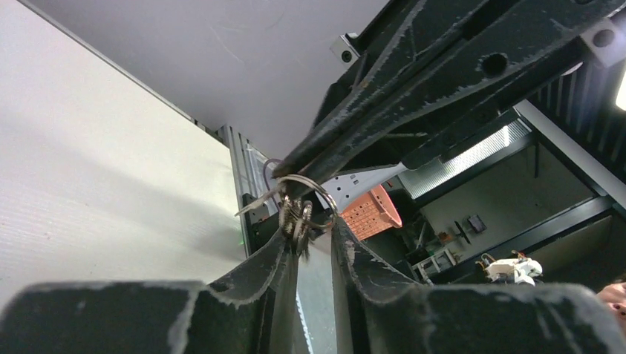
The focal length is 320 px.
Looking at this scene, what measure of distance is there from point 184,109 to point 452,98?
686mm

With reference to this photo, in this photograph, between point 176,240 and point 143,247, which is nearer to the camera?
point 143,247

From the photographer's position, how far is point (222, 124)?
0.76 metres

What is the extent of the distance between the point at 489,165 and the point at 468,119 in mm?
4035

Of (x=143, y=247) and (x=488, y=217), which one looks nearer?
(x=143, y=247)

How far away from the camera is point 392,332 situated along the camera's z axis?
0.131ft

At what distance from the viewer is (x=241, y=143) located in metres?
0.77

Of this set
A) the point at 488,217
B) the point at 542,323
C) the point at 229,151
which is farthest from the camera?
the point at 488,217

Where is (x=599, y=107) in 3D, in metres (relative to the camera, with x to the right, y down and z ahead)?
(2.425, -0.591, 2.648)

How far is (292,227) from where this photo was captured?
0.12 meters

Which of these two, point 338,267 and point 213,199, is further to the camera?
point 213,199

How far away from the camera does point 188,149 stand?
1.851 feet

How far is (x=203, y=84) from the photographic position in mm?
673

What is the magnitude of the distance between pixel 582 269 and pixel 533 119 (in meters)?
1.66

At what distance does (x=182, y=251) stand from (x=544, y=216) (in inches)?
174.47

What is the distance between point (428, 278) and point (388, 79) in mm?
4559

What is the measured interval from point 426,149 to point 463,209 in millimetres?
4438

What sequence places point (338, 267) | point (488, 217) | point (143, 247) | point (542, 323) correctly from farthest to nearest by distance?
point (488, 217) → point (143, 247) → point (338, 267) → point (542, 323)

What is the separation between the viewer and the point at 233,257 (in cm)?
50.3

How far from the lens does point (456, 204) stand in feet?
13.74

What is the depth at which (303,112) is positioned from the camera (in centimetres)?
80.5

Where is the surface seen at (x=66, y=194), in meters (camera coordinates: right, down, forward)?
(-0.252, 0.018, 0.329)

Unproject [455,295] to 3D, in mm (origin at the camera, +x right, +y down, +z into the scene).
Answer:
(15, 12, 32)
